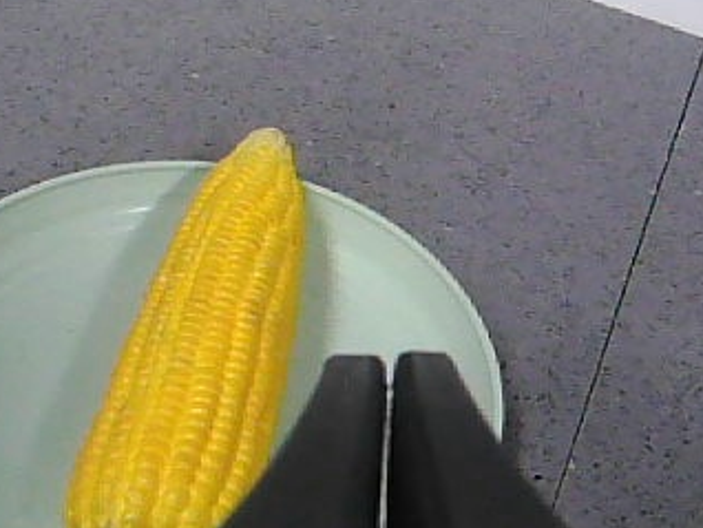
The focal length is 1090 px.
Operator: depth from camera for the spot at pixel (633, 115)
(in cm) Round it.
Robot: 54 centimetres.
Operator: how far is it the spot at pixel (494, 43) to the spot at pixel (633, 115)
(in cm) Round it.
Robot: 9 centimetres.
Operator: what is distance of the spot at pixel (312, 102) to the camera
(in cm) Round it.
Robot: 51 centimetres.
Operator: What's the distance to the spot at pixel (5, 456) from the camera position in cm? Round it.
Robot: 34 centimetres.
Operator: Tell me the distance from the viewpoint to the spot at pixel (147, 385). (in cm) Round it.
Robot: 31 centimetres.
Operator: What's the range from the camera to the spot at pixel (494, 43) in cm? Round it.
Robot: 58 centimetres.
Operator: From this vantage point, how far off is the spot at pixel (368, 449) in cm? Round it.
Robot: 10 centimetres.
